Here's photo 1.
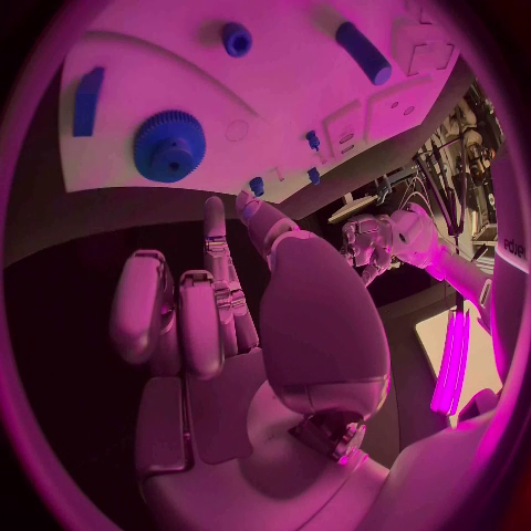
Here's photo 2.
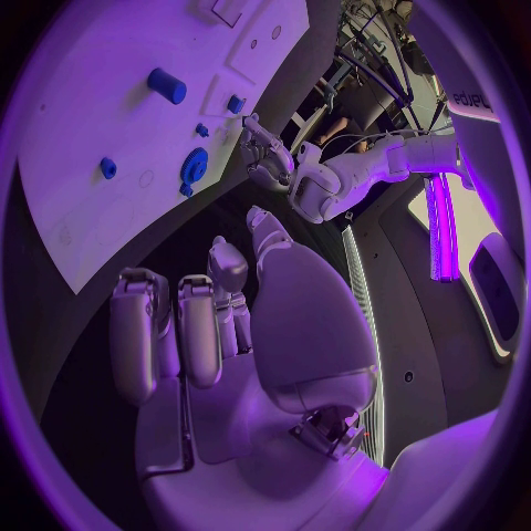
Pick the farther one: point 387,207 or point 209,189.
point 387,207
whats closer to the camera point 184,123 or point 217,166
point 184,123
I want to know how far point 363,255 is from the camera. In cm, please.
around 193.9 centimeters
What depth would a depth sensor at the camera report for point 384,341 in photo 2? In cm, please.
around 108.8 centimeters
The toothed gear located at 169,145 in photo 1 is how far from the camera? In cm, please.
around 7.7 centimeters
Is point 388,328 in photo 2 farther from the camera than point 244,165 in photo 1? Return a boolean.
true
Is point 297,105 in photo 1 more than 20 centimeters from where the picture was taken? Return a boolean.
false
